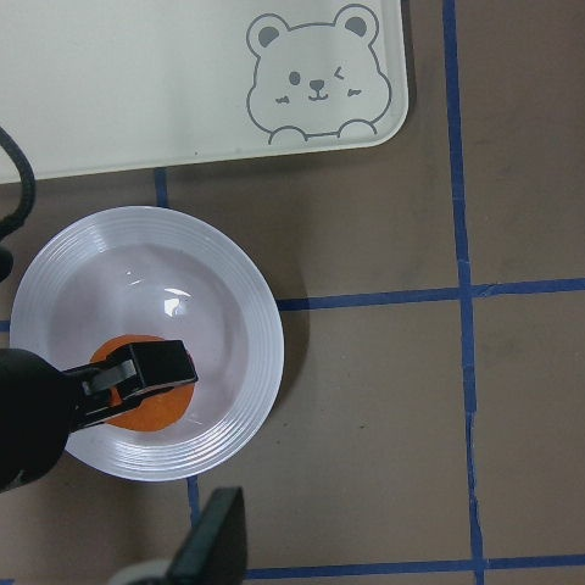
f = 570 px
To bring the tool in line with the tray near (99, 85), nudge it left.
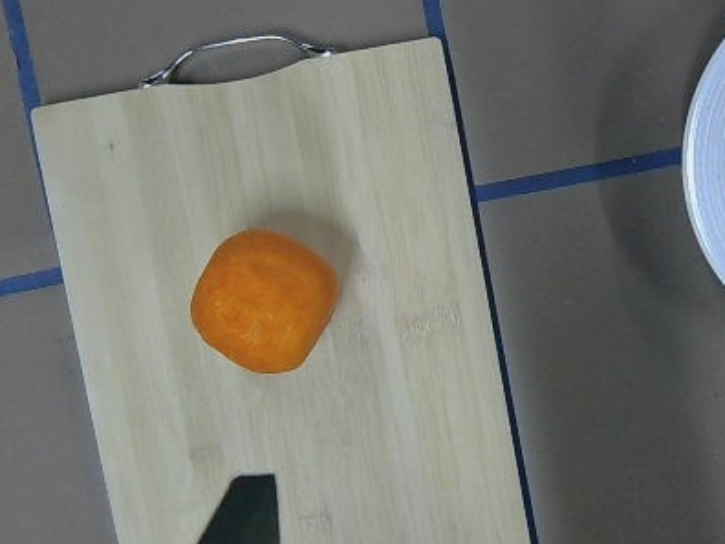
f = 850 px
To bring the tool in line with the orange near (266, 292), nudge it left.
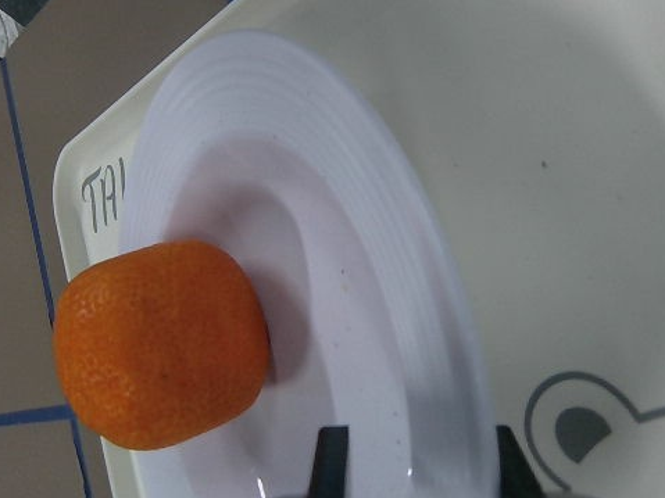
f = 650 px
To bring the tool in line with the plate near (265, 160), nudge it left.
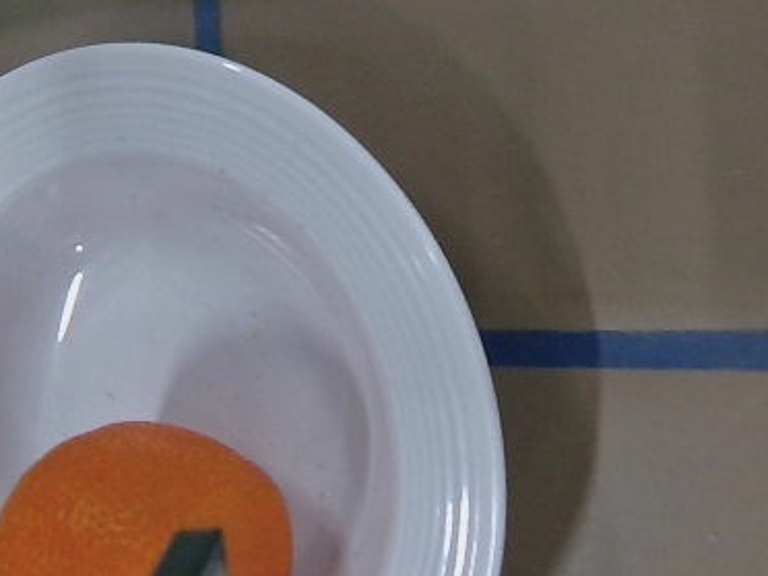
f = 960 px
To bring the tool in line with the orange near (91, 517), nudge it left.
